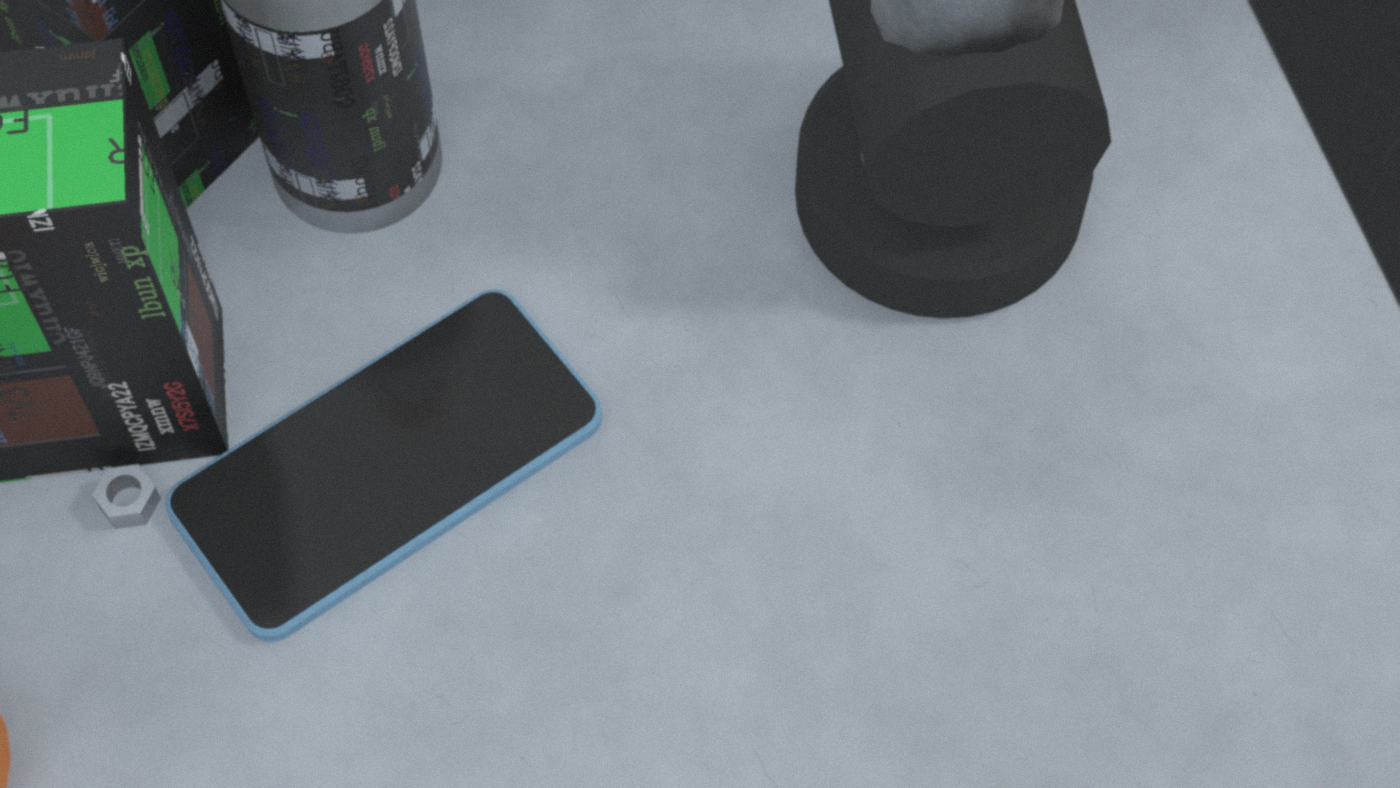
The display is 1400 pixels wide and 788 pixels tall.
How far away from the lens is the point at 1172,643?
79.0 centimetres

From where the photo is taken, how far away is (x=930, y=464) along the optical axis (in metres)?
0.823

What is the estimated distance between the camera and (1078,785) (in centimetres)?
76.6

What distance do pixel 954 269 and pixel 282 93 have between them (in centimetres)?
24.6

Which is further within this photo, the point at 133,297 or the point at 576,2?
the point at 576,2

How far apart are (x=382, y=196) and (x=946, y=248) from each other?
8.30 inches

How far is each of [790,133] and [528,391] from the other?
15.4 centimetres

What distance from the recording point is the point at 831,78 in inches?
34.04

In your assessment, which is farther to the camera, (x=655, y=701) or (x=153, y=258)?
(x=655, y=701)

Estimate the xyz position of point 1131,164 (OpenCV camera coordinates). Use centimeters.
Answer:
(16.7, -8.9, 88.5)

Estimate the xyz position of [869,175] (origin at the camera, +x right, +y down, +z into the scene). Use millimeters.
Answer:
(57, -74, 771)

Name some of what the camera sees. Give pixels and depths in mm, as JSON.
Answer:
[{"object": "nut", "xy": [121, 482], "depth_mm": 814}]

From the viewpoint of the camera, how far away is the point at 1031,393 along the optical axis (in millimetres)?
837

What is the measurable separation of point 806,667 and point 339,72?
0.852ft

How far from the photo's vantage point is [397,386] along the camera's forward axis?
82.9cm

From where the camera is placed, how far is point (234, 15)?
0.768 m

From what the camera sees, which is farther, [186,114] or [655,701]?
[186,114]

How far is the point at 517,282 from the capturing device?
0.860 meters
